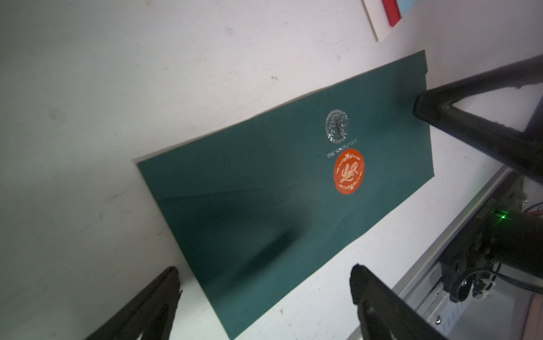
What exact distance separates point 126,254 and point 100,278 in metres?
0.013

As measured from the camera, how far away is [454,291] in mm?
213

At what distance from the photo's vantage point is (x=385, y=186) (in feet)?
0.510

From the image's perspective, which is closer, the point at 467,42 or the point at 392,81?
the point at 392,81

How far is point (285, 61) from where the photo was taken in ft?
0.338

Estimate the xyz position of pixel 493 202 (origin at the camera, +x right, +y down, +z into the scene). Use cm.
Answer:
(28.9, 4.2, 24.4)

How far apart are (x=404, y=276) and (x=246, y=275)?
173mm

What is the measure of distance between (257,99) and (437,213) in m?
0.226

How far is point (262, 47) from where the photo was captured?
0.097m

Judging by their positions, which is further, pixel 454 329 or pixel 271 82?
pixel 454 329

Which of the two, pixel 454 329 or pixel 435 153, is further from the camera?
pixel 454 329

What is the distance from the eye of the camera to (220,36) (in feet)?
0.289

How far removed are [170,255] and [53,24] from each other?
94 millimetres

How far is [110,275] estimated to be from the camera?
83 mm

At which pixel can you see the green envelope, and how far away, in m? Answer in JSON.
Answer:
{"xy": [293, 191], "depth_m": 0.118}

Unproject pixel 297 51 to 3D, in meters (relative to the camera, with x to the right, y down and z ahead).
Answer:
(0.016, -0.060, 0.105)

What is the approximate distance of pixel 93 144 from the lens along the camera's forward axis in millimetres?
75

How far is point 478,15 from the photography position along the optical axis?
0.596 feet
